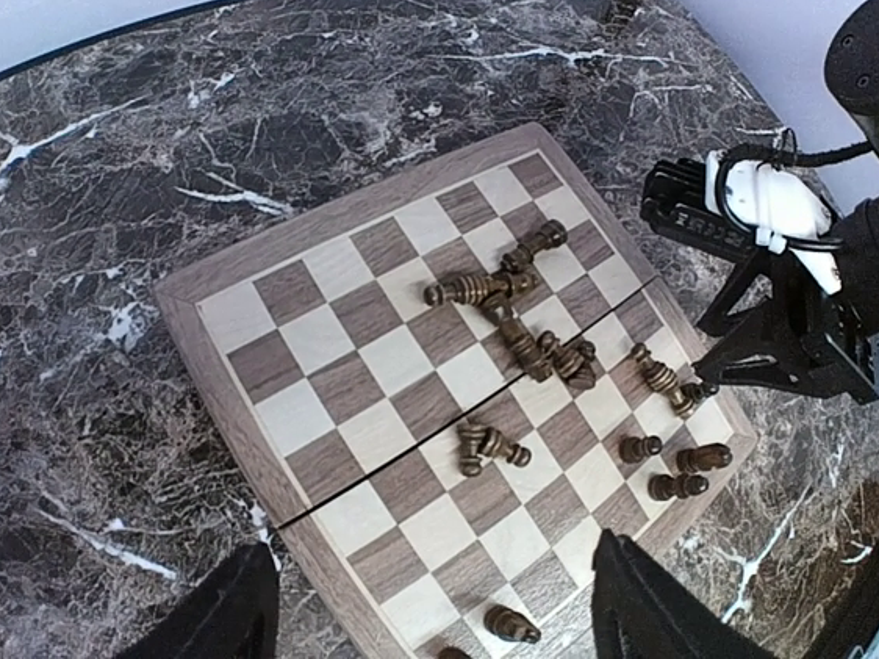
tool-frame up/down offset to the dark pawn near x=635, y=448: 4.4 inches down
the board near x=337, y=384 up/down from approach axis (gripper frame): 2.7 inches down
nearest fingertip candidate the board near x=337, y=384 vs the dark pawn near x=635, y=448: board
